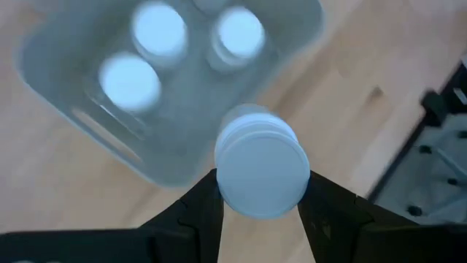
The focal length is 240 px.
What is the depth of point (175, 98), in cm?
24.4
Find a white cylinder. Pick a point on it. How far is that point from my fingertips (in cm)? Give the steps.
Where the fingertips would meet: at (257, 175), depth ≈ 11.0 cm
White cylinder: at (159, 32), depth ≈ 16.9 cm
Ahead = object depth − fingertip depth = 16.9 − 11.0 = 5.9 cm
Right of the fingertips ≈ -6.5 cm
Down from the fingertips ≈ -9.2 cm
Straight-line distance = √(ahead² + right² + down²) = √(5.9² + (-6.5)² + (-9.2)²) = 12.7 cm
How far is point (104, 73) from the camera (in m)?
0.16
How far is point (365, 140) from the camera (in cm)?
32.2
